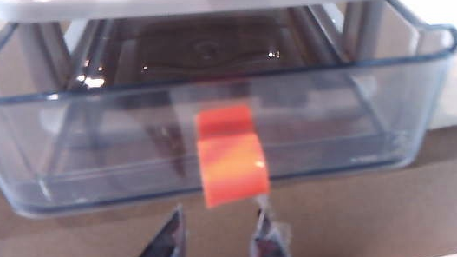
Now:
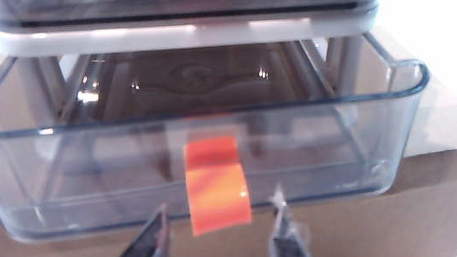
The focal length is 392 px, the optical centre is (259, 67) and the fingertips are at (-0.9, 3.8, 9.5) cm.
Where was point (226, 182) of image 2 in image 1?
[241, 153]
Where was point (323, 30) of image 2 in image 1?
out of view
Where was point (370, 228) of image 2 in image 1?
[388, 204]
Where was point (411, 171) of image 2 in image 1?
[432, 144]
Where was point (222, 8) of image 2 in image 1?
out of view
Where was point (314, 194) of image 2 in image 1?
[331, 167]
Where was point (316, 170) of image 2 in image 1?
[334, 142]
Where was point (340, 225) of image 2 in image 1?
[356, 201]
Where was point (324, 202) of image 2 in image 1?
[341, 176]
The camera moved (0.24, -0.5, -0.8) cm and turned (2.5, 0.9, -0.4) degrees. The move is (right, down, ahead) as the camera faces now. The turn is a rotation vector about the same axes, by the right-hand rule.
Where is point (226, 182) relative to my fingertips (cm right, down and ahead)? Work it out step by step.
Match in image 1: (241, 153)
Lens distortion: small
Corrected for the turn = (241, 153) rotated by (-2.5, -0.9, 0.4) degrees = (234, 171)
Shift in y = 171 - 182 = -11 px
Pixels from centre = 171 - 67 = 104 px
Depth = (focal length * move down - pixels from centre * move ahead) / shift = (392 * (-0.5) - 104 * (-0.8)) / (-11) = (-196 - (-83.2)) / (-11) = -112.8 / (-11) = 10.3 cm
Right of the camera = (x - centre x) * depth / focal length = (226 - 259) * 10.3 / 392 = -0.9 cm
Down from the camera = (y - centre y) * depth / focal length = (182 - 67) * 10.3 / 392 = 3.0 cm
Offset = (right, down, depth) - fingertips = (-0.9, 3.0, 10.3) - (-0.9, 3.8, 9.5) = (0.0, -0.8, 0.8) cm
Is that point where the fingertips would close? maybe
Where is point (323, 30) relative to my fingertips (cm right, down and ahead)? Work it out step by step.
Match in image 1: out of view, so can't triangulate
Depth by eye ~ 12.4 cm
Right of the camera = (x - centre x) * depth / focal length = (323 - 259) * 12.4 / 392 = 2.0 cm
Down from the camera = (y - centre y) * depth / focal length = (30 - 67) * 12.4 / 392 = -1.2 cm
Offset = (right, down, depth) - fingertips = (2.0, -1.2, 12.4) - (-0.9, 3.8, 9.5) = (2.9, -5.0, 2.9) cm
Is that point where the fingertips would close? no
